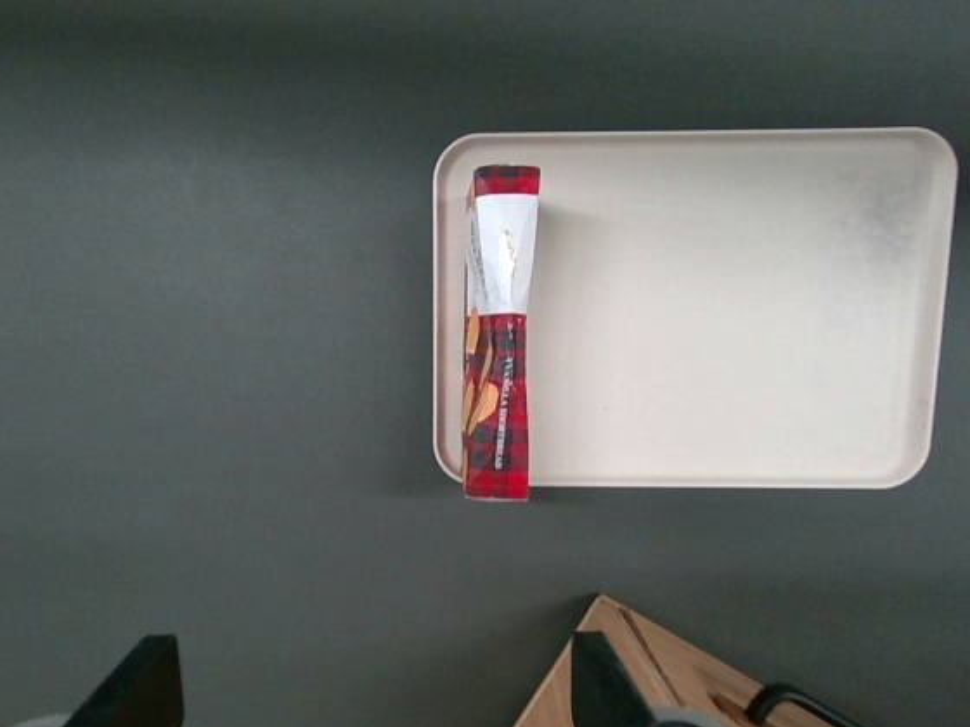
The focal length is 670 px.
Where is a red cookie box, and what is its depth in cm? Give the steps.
Location: (496, 340)
Opposite edges: (492, 499), (504, 167)
Span in pixels = √((504 - 492)² + (499 - 167)²) = 332 px
True span ≈ 22.5 cm
Distance = focal length × true span / span in pixels = 670 × 22.5 / 332 = 45.4 cm
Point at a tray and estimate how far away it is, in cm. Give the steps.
Location: (728, 293)
Opposite edges: (692, 133), (697, 488)
Span in pixels = √((697 - 692)² + (488 - 133)²) = 355 px
True span ≈ 26.7 cm
Distance = focal length × true span / span in pixels = 670 × 26.7 / 355 = 50.4 cm
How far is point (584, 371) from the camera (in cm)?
51.8
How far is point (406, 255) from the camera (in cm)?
51.7
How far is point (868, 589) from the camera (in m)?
0.528
